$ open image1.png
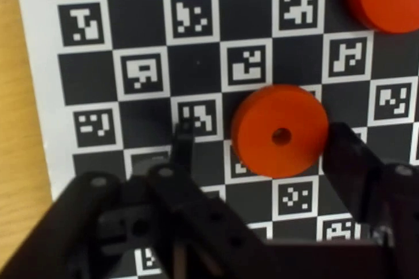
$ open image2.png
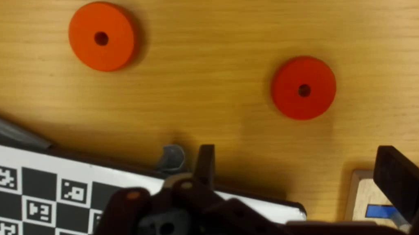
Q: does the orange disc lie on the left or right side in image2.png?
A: left
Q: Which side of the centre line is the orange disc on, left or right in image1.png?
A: right
